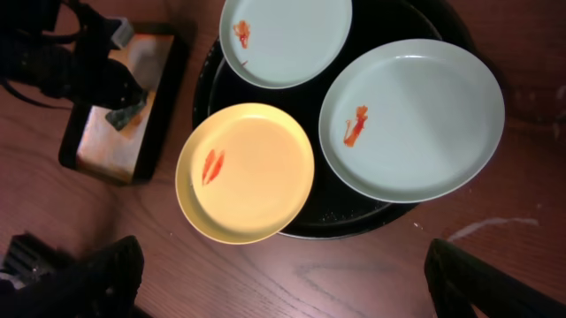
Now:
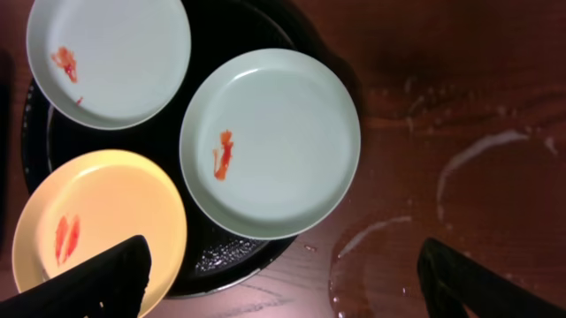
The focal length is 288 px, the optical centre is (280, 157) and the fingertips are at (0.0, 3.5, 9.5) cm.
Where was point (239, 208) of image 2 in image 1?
[360, 173]
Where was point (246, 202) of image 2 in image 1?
[367, 169]
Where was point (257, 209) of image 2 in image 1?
[377, 177]
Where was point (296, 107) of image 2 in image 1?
[437, 95]
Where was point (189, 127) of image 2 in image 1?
[331, 97]
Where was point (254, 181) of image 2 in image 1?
[379, 153]
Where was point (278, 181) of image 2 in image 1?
[402, 157]
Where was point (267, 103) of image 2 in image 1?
[408, 88]
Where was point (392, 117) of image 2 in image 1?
[535, 120]
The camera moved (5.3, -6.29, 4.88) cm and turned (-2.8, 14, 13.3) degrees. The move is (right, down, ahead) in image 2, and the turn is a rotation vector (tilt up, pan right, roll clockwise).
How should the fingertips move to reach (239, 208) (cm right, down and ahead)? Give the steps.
Match in image 1: (360, 173)
Lens distortion: small
With the camera's turn undone = (360, 173) rotated by (2.8, -14, -13.3) degrees = (288, 148)
Parallax in y = 148 - 208 = -60 px
Pixels from centre = 148 - 157 = -9 px
Depth = (focal length * move down - pixels from centre * move ahead) / parallax = (288 * (-6.29) - (-9) * 4.88) / (-60) = (-1811.52 - (-43.92)) / (-60) = -1767.6 / (-60) = 29.5 cm
Right of the camera = (x - centre x) * depth / focal length = (239 - 280) * 29.5 / 288 = -4.2 cm
Down from the camera = (y - centre y) * depth / focal length = (208 - 157) * 29.5 / 288 = 5.2 cm
Offset = (right, down, depth) - fingertips = (-4.2, 5.2, 29.5) - (0.0, 3.5, 9.5) = (-4.2, 1.7, 20.0) cm
Between the fingers? no
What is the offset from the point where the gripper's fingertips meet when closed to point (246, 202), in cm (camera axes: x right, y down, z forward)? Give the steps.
Match in image 1: (367, 169)
Lens distortion: small
With the camera's turn undone = (367, 169) rotated by (2.8, -14, -13.3) degrees = (294, 143)
Parallax in y = 143 - 202 = -59 px
Pixels from centre = 143 - 157 = -14 px
Depth = (focal length * move down - pixels from centre * move ahead) / parallax = (288 * (-6.29) - (-14) * 4.88) / (-59) = (-1811.52 - (-68.32)) / (-59) = -1743.2 / (-59) = 29.5 cm
Right of the camera = (x - centre x) * depth / focal length = (246 - 280) * 29.5 / 288 = -3.5 cm
Down from the camera = (y - centre y) * depth / focal length = (202 - 157) * 29.5 / 288 = 4.6 cm
Offset = (right, down, depth) - fingertips = (-3.5, 4.6, 29.5) - (0.0, 3.5, 9.5) = (-3.5, 1.1, 20.0) cm
Between the fingers? no
